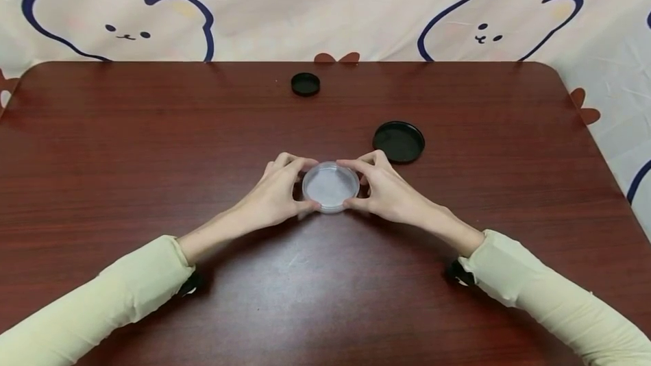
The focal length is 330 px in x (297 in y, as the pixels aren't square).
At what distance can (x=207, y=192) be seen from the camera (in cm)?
48.3

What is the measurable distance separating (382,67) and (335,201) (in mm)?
323

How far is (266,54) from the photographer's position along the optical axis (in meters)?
0.599

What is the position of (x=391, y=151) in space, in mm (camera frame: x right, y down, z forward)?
(109, -58, 531)

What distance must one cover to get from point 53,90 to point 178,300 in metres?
0.450

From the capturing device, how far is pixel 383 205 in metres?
0.404

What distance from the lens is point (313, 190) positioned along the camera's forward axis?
19.64 inches

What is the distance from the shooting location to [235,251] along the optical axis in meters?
0.462

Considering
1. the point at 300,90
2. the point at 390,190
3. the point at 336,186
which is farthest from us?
the point at 300,90

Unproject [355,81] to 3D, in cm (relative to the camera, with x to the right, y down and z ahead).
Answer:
(5.8, -21.5, 60.9)

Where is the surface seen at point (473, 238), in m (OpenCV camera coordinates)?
(0.166, 0.069, 0.368)

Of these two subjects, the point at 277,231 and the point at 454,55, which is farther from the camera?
the point at 454,55

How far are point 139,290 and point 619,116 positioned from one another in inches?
29.02

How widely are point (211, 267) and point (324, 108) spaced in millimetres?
333

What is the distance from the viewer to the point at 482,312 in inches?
17.39

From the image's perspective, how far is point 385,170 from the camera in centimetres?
41.6

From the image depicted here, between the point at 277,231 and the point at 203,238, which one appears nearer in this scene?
the point at 203,238

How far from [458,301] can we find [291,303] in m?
0.222

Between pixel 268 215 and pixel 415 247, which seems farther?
pixel 415 247

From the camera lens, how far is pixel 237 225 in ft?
1.197

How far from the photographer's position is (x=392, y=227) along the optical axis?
486 millimetres

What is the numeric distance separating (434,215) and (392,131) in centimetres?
21.1

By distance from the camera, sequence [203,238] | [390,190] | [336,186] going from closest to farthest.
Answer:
[203,238] < [390,190] < [336,186]
